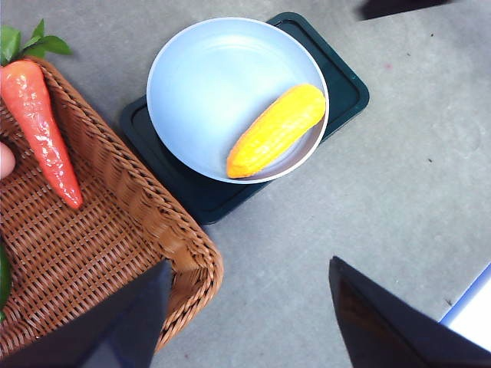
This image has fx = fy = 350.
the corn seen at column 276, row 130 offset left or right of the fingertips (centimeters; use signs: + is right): +2.5
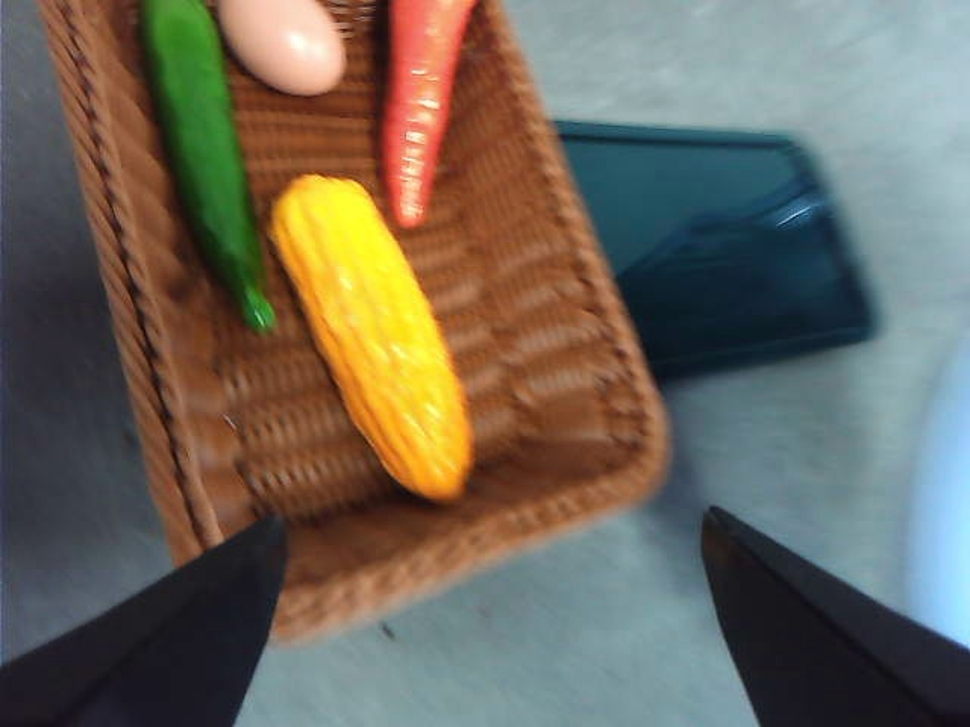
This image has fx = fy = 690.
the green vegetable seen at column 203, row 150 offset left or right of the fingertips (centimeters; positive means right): -11.9
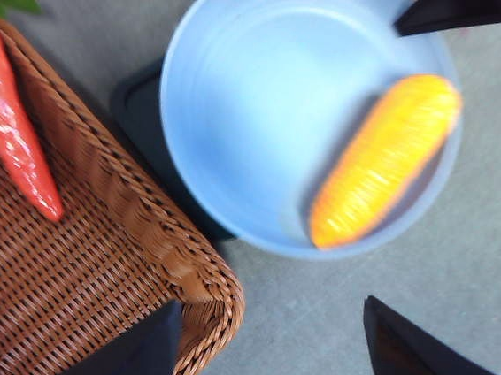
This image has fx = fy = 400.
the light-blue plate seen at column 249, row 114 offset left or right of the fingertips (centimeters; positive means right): -2.0
